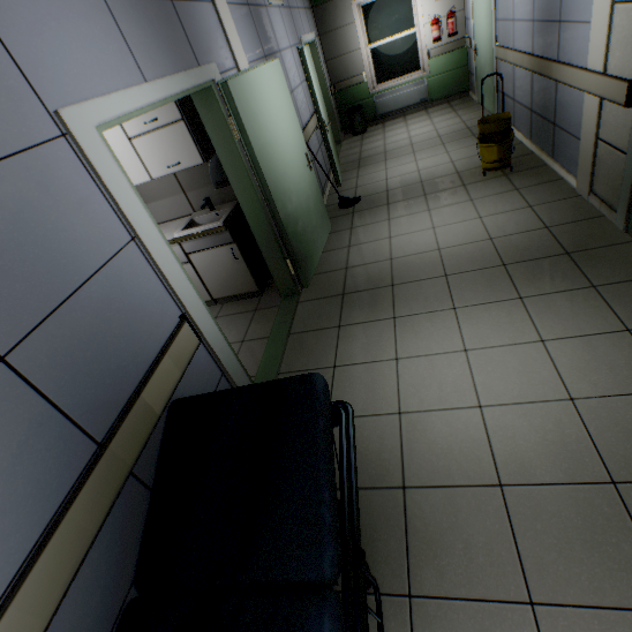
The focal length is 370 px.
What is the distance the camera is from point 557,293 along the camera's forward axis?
287 centimetres

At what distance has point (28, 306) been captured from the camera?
1.27 m

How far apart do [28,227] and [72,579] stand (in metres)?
1.21

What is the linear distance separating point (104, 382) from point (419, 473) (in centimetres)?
171

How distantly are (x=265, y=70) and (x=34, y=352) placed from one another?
344 centimetres

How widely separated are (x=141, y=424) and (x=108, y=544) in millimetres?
444

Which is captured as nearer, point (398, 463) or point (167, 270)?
point (167, 270)

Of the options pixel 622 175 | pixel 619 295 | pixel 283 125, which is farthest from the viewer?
pixel 283 125

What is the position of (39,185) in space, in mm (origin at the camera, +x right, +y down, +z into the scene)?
(-1039, -494, 1374)

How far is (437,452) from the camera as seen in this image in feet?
7.19

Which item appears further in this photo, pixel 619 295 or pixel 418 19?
pixel 418 19

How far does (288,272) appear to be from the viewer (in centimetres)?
382

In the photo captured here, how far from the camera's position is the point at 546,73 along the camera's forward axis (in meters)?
4.05

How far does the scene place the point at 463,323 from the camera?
2934mm

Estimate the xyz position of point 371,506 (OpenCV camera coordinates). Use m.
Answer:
(0.31, 1.06, 2.07)

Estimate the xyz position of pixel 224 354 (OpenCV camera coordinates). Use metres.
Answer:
(-0.58, 0.24, 2.35)

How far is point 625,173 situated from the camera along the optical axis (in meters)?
2.98

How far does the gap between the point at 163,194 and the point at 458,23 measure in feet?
24.6

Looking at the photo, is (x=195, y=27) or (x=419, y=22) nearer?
(x=195, y=27)

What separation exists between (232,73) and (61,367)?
119 inches

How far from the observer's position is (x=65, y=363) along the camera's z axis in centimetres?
136

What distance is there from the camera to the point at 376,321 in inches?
129

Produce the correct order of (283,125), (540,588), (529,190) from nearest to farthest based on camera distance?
(540,588), (283,125), (529,190)
